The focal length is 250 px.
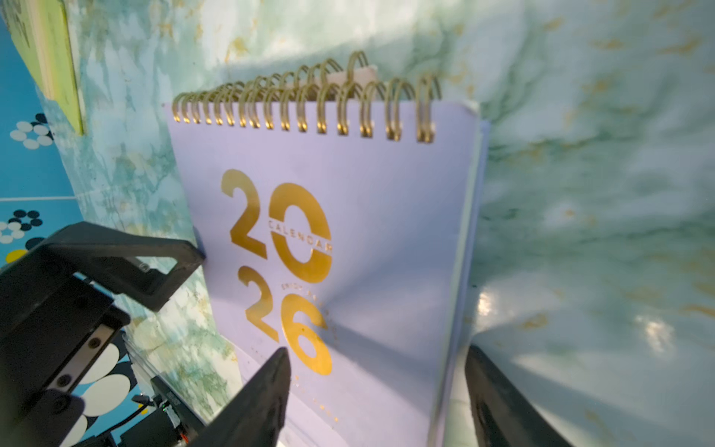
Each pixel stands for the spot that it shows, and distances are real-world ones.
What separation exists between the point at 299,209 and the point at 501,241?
0.073 metres

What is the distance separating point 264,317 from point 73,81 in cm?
34.5

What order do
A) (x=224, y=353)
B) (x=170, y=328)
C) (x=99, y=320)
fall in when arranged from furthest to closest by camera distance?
(x=170, y=328) > (x=224, y=353) > (x=99, y=320)

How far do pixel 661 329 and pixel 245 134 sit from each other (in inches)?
5.66

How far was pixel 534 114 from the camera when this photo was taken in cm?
6.8

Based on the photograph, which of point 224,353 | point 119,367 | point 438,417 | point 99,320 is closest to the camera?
point 438,417

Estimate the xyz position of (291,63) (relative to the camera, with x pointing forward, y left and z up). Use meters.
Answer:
(0.107, 0.034, 0.062)

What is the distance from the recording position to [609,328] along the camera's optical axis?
71mm

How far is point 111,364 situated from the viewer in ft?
1.890

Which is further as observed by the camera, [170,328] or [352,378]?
[170,328]

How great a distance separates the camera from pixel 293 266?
11.1 cm

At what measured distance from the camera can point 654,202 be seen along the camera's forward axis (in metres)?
0.060

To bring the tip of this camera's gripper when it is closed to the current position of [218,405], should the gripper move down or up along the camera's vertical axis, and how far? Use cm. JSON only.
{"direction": "down", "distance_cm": 13.9}

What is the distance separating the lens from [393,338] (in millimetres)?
91

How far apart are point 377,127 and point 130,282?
19.0 cm

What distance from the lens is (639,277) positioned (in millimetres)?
65

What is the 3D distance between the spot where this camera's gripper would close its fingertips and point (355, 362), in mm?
15

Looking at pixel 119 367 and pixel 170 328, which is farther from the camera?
pixel 119 367

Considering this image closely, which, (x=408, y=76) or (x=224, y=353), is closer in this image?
(x=408, y=76)

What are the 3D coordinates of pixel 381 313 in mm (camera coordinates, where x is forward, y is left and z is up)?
(91, -4, -32)

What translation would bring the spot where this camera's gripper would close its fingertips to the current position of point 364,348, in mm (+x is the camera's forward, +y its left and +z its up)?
(6, 3, 2)

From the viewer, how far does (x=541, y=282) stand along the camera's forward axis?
77 millimetres

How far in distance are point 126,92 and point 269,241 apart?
206 millimetres

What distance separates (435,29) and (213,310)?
203 mm

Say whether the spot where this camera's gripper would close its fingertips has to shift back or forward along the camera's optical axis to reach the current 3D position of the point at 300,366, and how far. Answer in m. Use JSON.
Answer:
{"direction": "forward", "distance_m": 0.038}

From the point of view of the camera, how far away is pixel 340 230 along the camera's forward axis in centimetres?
9.0

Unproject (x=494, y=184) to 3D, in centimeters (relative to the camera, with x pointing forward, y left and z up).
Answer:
(7.7, -3.8, 1.0)
